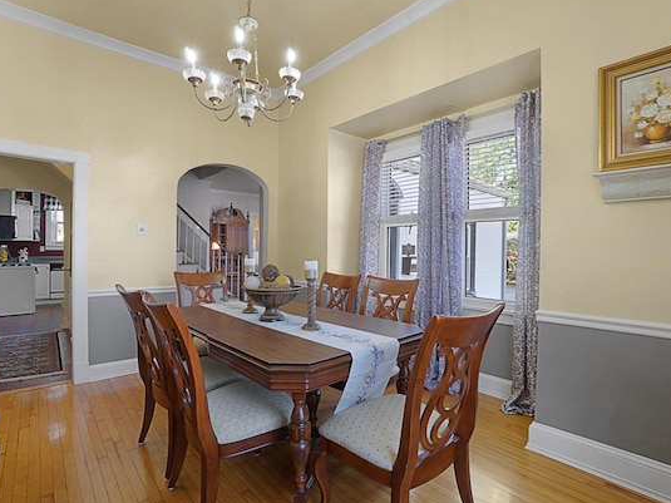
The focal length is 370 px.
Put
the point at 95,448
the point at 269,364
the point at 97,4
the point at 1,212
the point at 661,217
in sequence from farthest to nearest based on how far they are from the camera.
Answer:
the point at 1,212 > the point at 97,4 > the point at 95,448 > the point at 661,217 > the point at 269,364

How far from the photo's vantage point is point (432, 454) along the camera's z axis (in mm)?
1411

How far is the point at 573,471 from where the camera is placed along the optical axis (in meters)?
2.00

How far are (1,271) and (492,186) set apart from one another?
8.40 m

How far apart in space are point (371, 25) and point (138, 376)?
3837 mm

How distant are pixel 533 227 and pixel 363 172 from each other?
6.48 ft

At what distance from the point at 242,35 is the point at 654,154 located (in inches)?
87.1

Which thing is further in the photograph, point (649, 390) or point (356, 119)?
point (356, 119)

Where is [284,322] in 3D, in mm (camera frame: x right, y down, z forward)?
(-305, 430, 2254)

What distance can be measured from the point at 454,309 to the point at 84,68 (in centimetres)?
393

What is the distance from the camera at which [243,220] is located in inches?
395

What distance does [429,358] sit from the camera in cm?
120

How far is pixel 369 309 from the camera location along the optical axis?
11.6ft

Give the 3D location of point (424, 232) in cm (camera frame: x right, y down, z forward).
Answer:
(81, -17, 334)

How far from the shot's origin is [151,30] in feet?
11.0

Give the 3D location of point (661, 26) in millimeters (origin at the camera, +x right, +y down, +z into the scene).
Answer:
(1619, -1113, 1793)

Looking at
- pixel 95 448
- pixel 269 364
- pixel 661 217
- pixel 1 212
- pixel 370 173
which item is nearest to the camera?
pixel 269 364

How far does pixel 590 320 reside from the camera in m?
2.02

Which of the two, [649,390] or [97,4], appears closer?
[649,390]

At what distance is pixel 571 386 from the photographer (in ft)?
6.87

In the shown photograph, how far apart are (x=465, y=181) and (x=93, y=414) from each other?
3.45 meters

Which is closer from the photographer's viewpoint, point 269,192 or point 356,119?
point 356,119

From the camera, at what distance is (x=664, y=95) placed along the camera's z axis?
1758 millimetres
